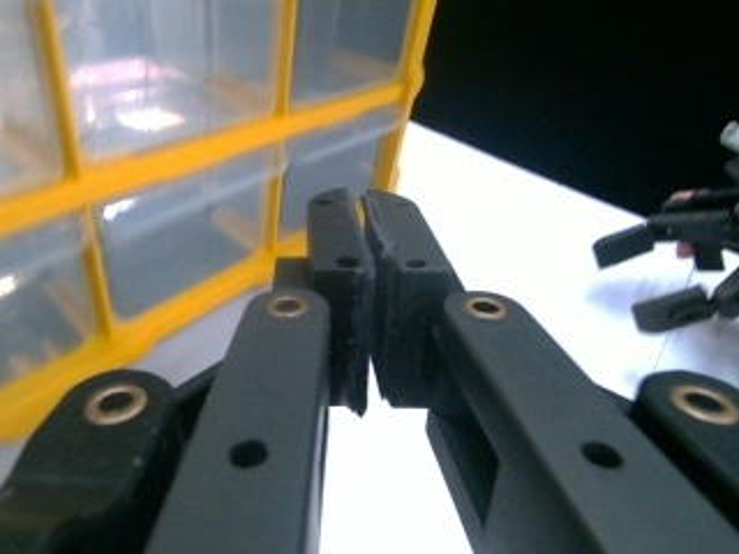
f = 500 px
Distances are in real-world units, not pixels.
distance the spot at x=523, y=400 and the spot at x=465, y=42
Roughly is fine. 1.09 meters
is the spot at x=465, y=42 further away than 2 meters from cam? no
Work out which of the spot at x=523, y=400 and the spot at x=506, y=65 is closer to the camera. the spot at x=523, y=400
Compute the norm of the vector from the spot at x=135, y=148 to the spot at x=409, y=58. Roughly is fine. 0.21 meters
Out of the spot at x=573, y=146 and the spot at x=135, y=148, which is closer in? the spot at x=135, y=148
